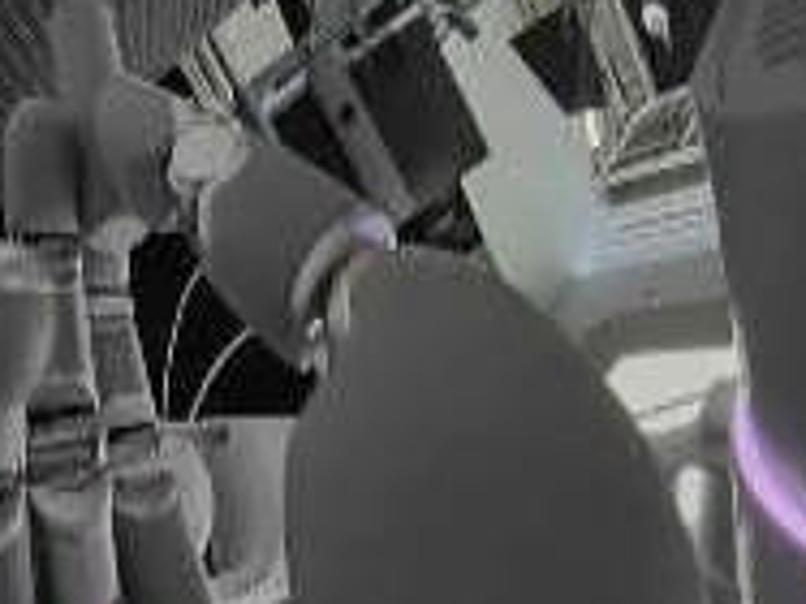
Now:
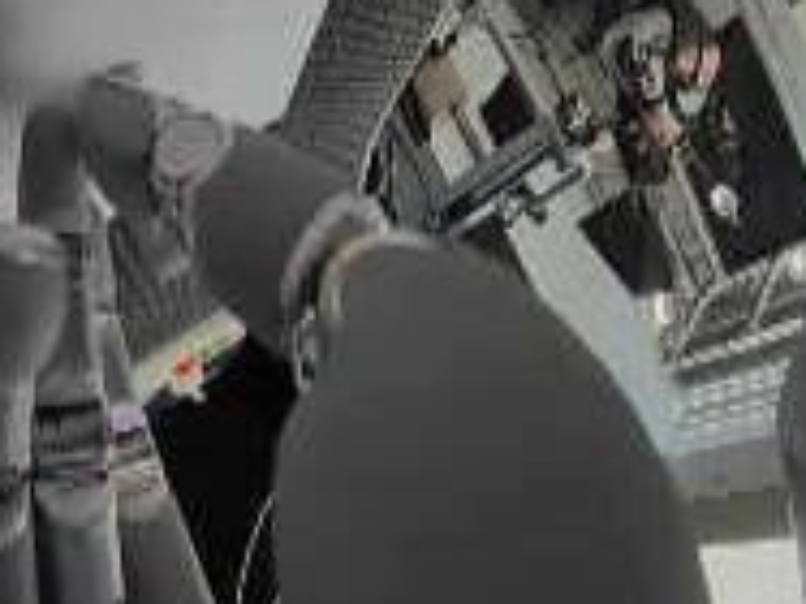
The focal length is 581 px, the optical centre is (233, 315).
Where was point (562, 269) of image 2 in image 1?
[493, 85]
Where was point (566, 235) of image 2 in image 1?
[497, 51]
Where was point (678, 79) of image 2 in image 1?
out of view
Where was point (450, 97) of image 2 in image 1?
out of view
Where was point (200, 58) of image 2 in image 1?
out of view
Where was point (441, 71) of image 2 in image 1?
out of view
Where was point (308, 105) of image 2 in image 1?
out of view
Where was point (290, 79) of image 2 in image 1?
out of view
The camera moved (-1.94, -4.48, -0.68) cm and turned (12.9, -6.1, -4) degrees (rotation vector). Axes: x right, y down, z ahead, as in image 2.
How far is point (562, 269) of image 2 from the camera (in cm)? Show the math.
Match in image 1: (493, 85)
Lens distortion: too large to triangulate
Depth by eye ≈ 266.3 cm
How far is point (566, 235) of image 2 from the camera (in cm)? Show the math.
Match in image 1: (497, 51)
Lens distortion: too large to triangulate
Depth by eye ≈ 265.6 cm
